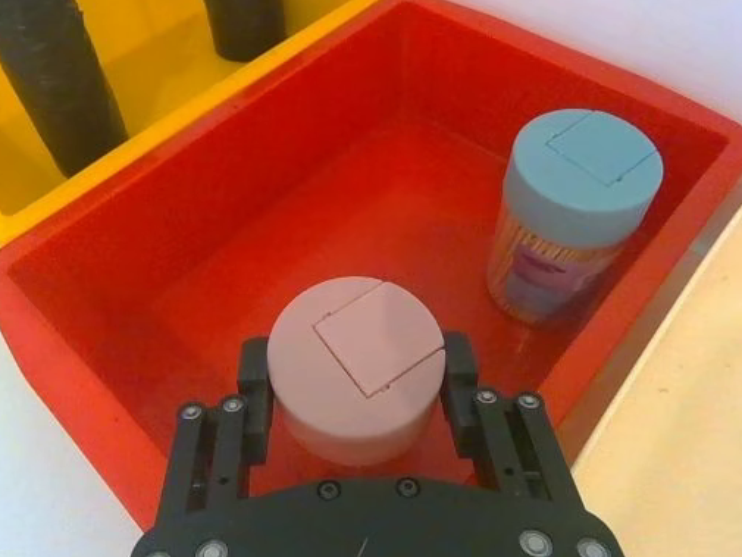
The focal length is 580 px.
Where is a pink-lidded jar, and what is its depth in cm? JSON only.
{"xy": [353, 390], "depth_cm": 15.5}
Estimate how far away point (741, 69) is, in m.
0.227
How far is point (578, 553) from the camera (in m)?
0.098
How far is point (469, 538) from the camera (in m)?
0.102
